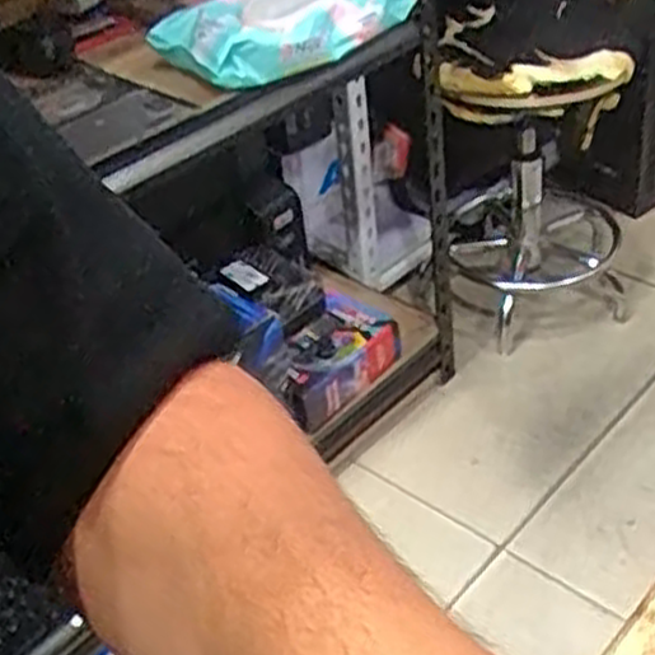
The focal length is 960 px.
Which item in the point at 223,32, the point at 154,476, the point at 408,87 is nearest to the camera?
the point at 154,476

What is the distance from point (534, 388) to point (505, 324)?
12.2 centimetres

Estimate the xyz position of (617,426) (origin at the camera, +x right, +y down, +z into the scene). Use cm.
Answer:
(42.8, 14.7, 140.9)

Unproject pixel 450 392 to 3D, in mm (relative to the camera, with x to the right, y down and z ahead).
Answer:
(197, 103, 1534)

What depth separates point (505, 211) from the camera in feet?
5.67

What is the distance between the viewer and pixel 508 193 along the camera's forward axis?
169.8cm

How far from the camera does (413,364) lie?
1.57 meters

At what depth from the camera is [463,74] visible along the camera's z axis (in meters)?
1.27

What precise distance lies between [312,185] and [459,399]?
1.497 feet

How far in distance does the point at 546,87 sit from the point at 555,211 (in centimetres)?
51.3

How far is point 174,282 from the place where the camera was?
333 millimetres

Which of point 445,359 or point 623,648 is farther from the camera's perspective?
point 445,359

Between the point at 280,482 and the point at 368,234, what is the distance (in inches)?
52.76

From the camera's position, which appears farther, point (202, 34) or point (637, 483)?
point (637, 483)

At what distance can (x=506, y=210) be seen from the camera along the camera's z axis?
67.84 inches

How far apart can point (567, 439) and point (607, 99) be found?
502mm

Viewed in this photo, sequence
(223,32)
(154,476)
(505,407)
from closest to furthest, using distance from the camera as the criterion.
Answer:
(154,476)
(223,32)
(505,407)

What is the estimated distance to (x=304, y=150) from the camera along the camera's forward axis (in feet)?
5.22

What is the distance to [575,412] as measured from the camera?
145.5cm

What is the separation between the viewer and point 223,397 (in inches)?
12.17

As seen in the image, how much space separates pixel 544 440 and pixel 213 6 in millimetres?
799

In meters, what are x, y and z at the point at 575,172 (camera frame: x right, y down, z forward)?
(0.501, -0.313, 1.912)
